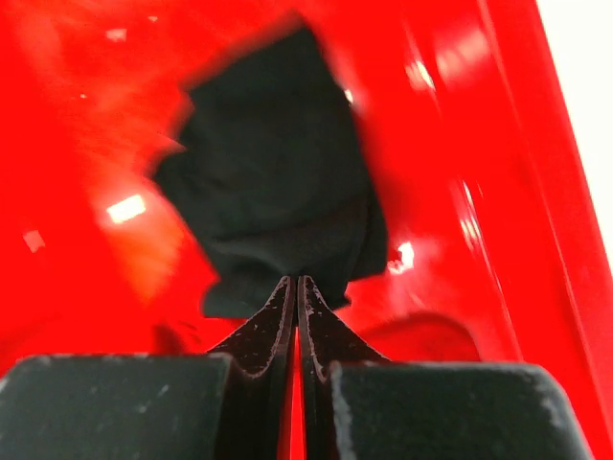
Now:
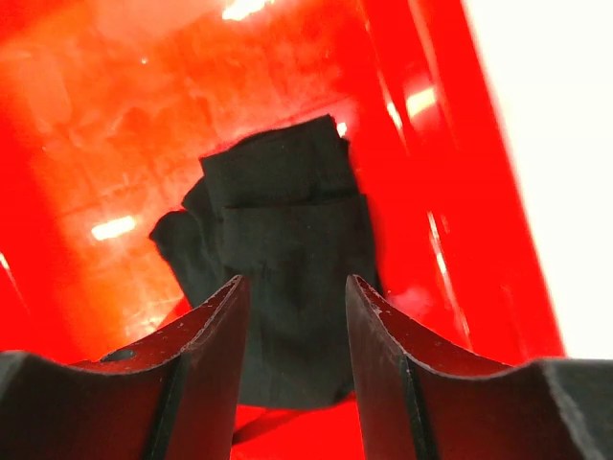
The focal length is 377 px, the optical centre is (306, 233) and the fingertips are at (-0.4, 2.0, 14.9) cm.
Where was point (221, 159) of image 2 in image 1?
[210, 89]
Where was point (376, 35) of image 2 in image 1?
out of view
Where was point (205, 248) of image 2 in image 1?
[203, 179]
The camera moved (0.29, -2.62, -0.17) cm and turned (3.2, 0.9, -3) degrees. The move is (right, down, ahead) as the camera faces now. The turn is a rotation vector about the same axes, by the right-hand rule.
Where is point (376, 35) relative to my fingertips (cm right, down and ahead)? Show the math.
Same point in image 1: out of view, so can't triangulate
Depth by eye: about 16.2 cm
Right of the camera = (x - centre x) * depth / focal length = (376 - 306) * 16.2 / 377 = 3.0 cm
Down from the camera = (y - centre y) * depth / focal length = (35 - 233) * 16.2 / 377 = -8.5 cm
From the fingertips = (right, down, depth) - fingertips = (3.0, -8.5, 16.2) - (-0.4, 2.0, 14.9) = (3.4, -10.5, 1.3) cm
Between the fingers? no
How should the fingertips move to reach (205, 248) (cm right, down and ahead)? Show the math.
Same point in image 1: (203, 179)
Lens distortion: small
Without the rotation = (203, 179) rotated by (-3.2, -0.9, 3) degrees = (200, 195)
Disparity in y = 195 - 248 = -53 px
Pixels from centre = 195 - 233 = -38 px
Depth = (focal length * move down - pixels from centre * move ahead) / disparity = (377 * (-2.62) - (-38) * (-0.17)) / (-53) = (-987.74 - 6.46) / (-53) = -994.2 / (-53) = 18.8 cm
Right of the camera = (x - centre x) * depth / focal length = (205 - 306) * 18.8 / 377 = -5.0 cm
Down from the camera = (y - centre y) * depth / focal length = (248 - 233) * 18.8 / 377 = 0.7 cm
From the fingertips = (right, down, depth) - fingertips = (-5.0, 0.7, 18.8) - (-0.4, 2.0, 14.9) = (-4.6, -1.3, 3.9) cm
Between the fingers? no
